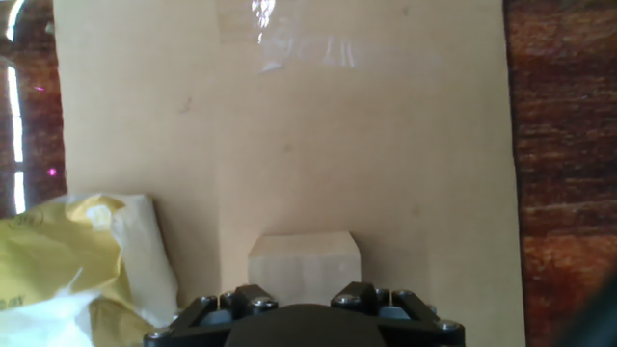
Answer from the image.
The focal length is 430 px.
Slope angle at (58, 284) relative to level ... 42°
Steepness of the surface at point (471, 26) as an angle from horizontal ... 0°
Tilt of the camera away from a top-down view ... 2°
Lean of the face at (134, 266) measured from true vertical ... 24°
